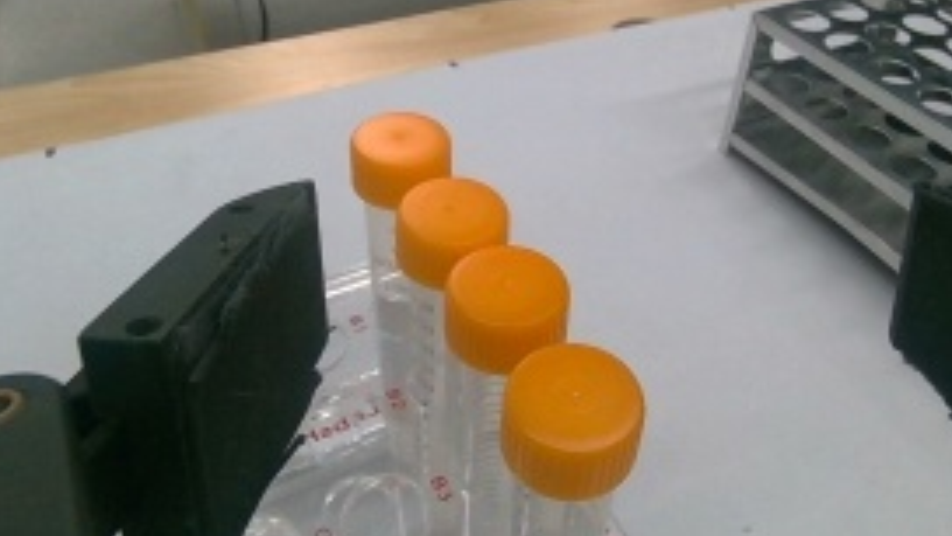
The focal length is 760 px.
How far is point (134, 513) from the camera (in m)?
0.068
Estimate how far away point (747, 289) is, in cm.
30.0
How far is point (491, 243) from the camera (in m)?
0.135
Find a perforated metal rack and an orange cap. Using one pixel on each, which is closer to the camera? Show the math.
Perforated metal rack: pixel (922, 96), depth ≈ 28.0 cm
Orange cap: pixel (575, 401), depth ≈ 10.8 cm
Compare the depths: 10.8 < 28.0
Closer: orange cap
